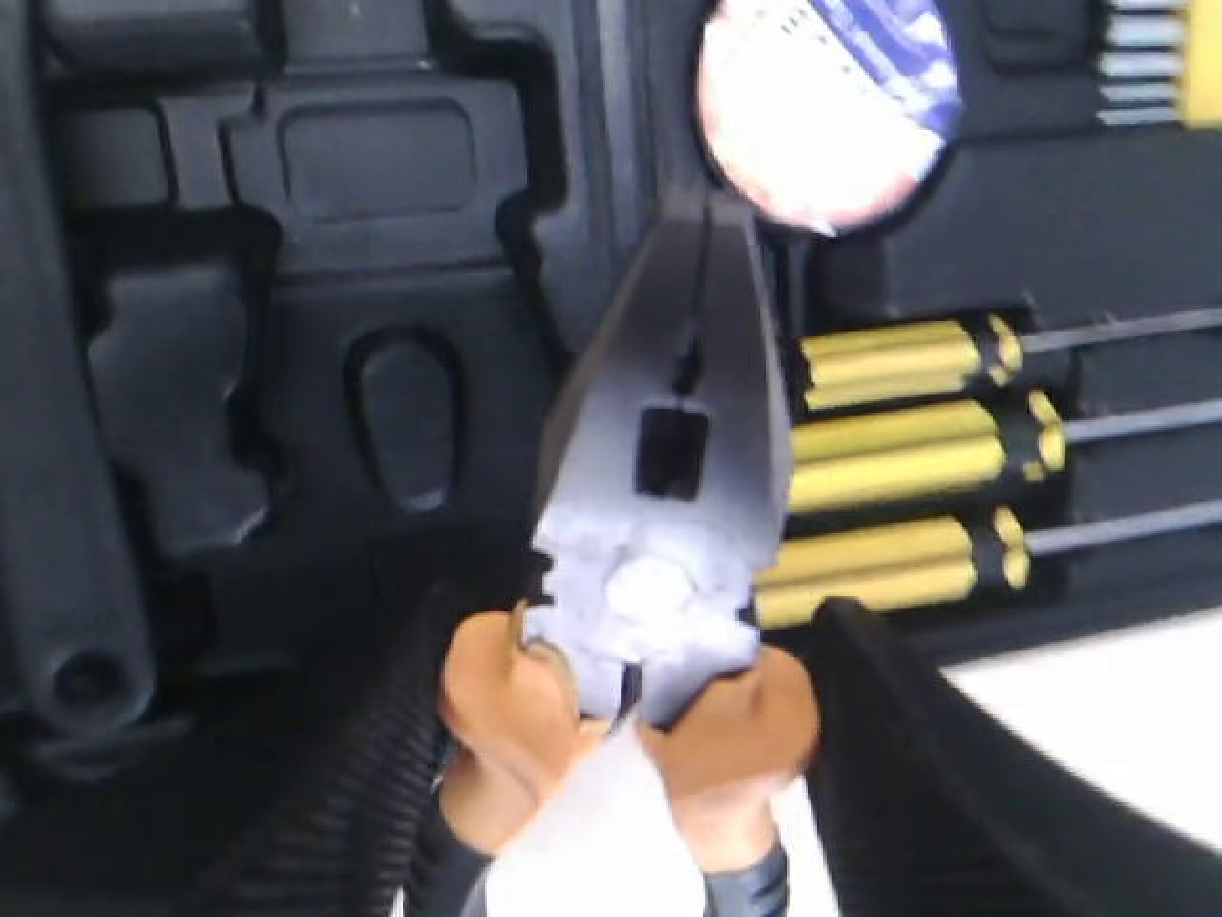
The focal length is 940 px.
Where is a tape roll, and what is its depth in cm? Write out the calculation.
Pixel: (825, 98)
Opposite edges: (697, 118), (957, 118)
Size in pixels = 957 - 697 = 260 px
Actual size ≈ 5.3 cm
Depth = focal length · actual size / size in pixels = 940 · 5.3 / 260 = 19.2 cm
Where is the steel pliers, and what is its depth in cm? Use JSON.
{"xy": [661, 497], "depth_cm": 9.7}
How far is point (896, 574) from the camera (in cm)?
22.4
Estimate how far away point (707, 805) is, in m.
0.11
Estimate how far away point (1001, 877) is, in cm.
6.4
